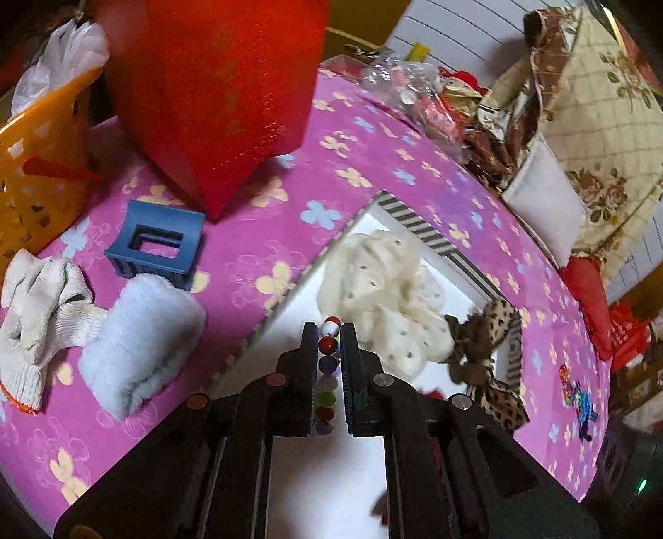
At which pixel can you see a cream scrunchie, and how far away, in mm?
(381, 290), 174 mm

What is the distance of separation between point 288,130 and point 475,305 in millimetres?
263

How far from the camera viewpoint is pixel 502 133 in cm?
62.4

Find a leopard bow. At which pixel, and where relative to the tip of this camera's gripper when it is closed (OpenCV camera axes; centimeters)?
[497, 323], offset (17.2, 1.9, 8.3)

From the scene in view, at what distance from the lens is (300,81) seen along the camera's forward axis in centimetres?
13.2

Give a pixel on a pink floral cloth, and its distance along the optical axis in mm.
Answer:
(290, 174), 258 mm

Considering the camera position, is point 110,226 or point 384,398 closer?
point 384,398

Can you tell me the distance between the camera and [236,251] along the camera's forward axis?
0.611ft

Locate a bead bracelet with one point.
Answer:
(328, 365)

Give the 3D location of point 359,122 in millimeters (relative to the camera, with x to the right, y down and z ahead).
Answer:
(56, -263, 395)

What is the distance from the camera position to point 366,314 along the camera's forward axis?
0.162 metres

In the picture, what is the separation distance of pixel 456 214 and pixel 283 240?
0.997 ft

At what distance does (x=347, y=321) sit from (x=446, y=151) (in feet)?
2.084

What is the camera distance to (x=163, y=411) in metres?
0.109

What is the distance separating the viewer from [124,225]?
134 millimetres

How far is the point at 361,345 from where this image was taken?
166 millimetres

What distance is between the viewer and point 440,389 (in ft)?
0.610

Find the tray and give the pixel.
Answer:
(414, 224)

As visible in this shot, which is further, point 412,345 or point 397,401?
point 412,345

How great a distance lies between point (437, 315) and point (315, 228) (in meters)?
0.131

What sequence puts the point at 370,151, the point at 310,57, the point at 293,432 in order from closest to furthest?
the point at 293,432, the point at 310,57, the point at 370,151

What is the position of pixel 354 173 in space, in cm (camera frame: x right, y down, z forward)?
(3.4, -12.4, 30.8)
